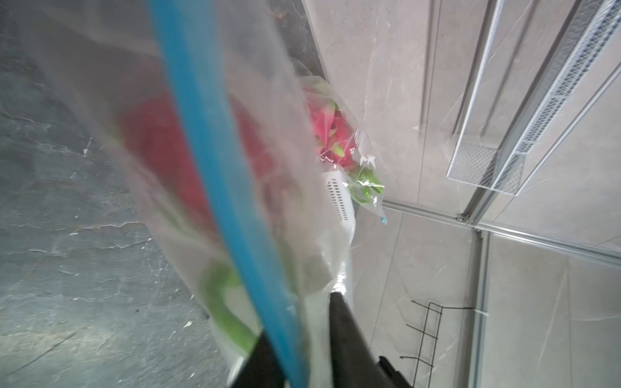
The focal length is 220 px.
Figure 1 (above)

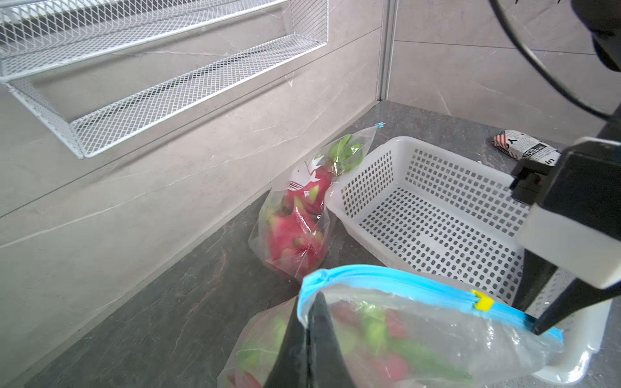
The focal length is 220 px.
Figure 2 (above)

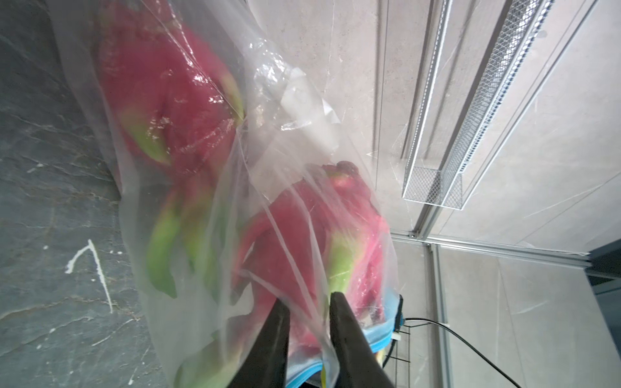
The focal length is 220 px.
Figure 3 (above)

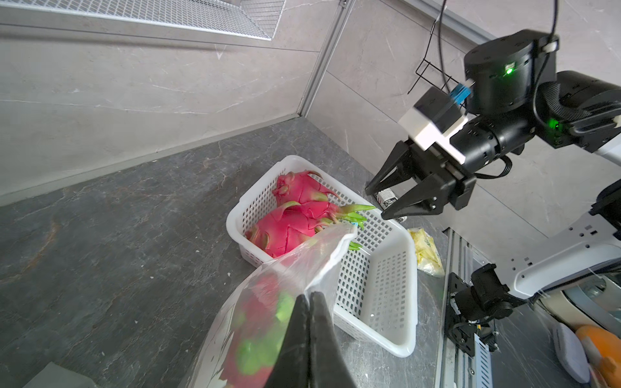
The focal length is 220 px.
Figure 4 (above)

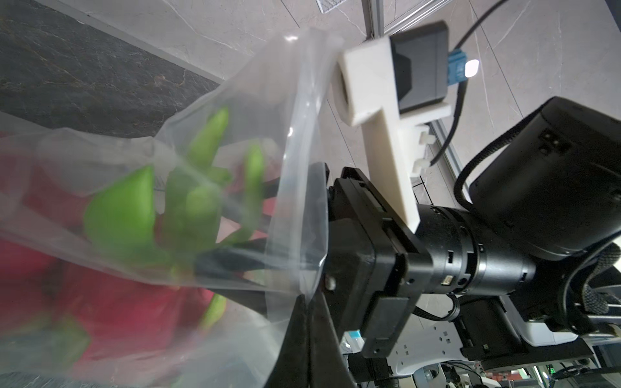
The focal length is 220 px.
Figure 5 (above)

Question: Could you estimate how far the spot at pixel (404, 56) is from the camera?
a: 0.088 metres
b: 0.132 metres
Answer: a: 0.088 metres

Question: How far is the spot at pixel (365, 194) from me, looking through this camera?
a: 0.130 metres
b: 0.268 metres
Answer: a: 0.130 metres

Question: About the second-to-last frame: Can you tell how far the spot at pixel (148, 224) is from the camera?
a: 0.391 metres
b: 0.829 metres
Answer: a: 0.391 metres

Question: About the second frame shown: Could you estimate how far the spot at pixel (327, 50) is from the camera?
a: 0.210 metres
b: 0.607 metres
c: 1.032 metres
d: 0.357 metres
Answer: b: 0.607 metres

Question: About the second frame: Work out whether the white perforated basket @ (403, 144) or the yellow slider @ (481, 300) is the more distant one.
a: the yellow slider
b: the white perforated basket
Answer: b: the white perforated basket

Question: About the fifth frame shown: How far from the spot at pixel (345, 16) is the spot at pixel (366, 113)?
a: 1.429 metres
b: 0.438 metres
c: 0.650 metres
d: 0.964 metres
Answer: c: 0.650 metres

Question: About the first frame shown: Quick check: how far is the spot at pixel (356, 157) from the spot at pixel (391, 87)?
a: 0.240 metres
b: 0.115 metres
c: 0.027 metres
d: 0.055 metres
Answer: a: 0.240 metres

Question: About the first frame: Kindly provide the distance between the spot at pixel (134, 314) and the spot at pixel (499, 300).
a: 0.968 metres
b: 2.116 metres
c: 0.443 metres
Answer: a: 0.968 metres

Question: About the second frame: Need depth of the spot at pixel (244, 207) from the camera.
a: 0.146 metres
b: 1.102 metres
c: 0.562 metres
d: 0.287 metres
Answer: c: 0.562 metres

